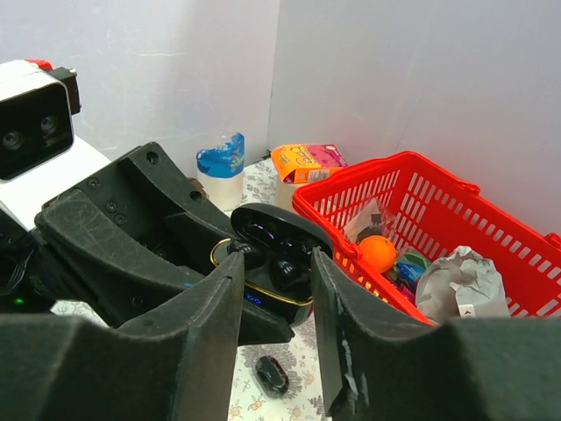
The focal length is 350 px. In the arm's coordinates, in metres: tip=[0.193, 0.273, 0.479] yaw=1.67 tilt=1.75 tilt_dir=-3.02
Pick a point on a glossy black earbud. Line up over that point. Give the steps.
Glossy black earbud: at (256, 258)
Going straight down, the gripper lands at: (275, 274)
Error right in the picture: about -0.009 m
Error up in the picture: about 0.006 m
Picture right, in the arm's axes = (cos(yaw), sin(yaw)) = (cos(1.67), sin(1.67)) = (-0.099, 0.995)
Picture up, in the arm's axes = (-sin(yaw), cos(yaw)) = (-0.995, -0.099)
Move = error right * picture right + error up * picture up = -0.009 * (-0.099, 0.995) + 0.006 * (-0.995, -0.099) = (-0.005, -0.010) m
Target = tip + move = (0.193, 0.273) + (-0.005, -0.010) = (0.188, 0.263) m
Distance to move = sqrt((-0.005)^2 + (-0.010)^2) = 0.011 m
Lined up to begin with (within 0.02 m)? 0.011 < 0.02, so yes
